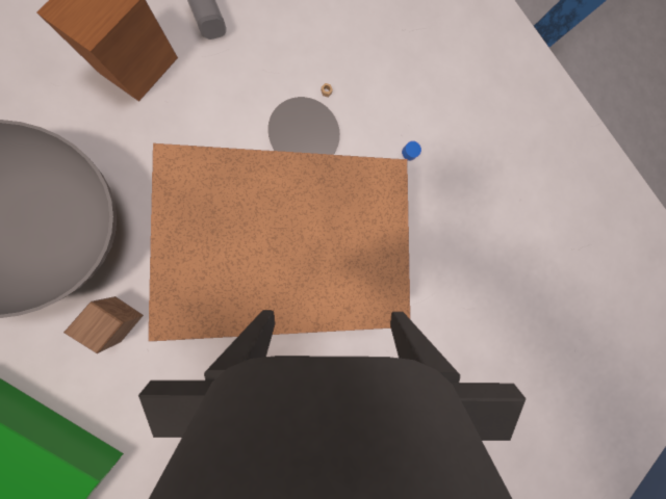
### What's the 3D distance the box located at (275, 241) to the surface at (91, 375)? [inches] Number only.
10

### Say how far the surface at (10, 3) is from the bowl located at (49, 218). [inches] Number only.
9

### Quick one: depth of the surface at (280, 73)? [inches] Number only.
12

